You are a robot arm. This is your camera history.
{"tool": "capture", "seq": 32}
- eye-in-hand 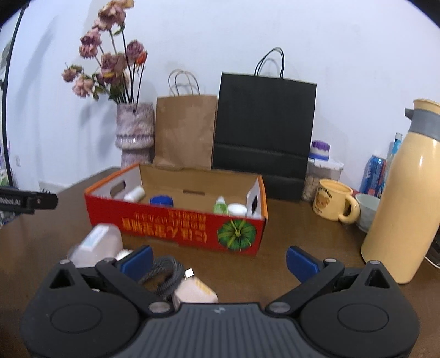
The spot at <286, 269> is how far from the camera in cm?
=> 29.5
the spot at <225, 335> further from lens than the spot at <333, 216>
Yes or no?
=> No.
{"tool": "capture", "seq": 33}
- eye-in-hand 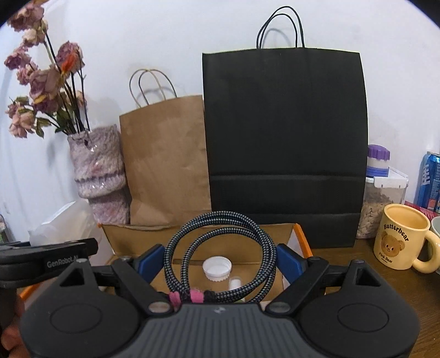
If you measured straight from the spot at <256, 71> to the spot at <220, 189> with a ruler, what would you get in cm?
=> 19.4
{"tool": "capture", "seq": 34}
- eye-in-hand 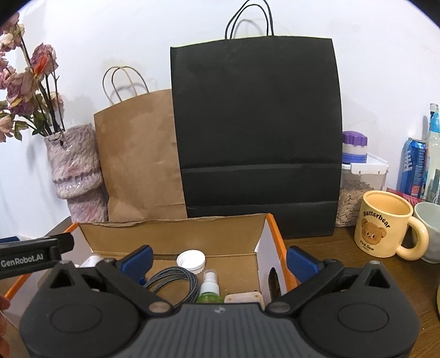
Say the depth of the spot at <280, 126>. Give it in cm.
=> 26.9
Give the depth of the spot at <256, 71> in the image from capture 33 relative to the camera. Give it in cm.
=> 25.2
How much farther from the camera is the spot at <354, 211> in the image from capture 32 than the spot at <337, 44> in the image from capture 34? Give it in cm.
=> 11.7
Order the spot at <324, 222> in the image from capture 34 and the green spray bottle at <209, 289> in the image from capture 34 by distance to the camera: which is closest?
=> green spray bottle at <209, 289> in the image from capture 34
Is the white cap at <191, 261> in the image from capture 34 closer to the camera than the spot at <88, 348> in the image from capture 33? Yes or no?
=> No.
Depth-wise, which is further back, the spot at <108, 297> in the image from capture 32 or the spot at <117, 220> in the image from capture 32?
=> spot at <117, 220> in the image from capture 32
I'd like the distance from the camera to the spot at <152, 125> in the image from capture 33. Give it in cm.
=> 36.8
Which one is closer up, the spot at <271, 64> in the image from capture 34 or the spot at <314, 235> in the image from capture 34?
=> spot at <271, 64> in the image from capture 34
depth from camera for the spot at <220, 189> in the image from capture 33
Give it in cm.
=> 32.6
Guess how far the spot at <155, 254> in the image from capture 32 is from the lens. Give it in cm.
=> 30.3
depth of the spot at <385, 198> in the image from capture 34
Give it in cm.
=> 27.2
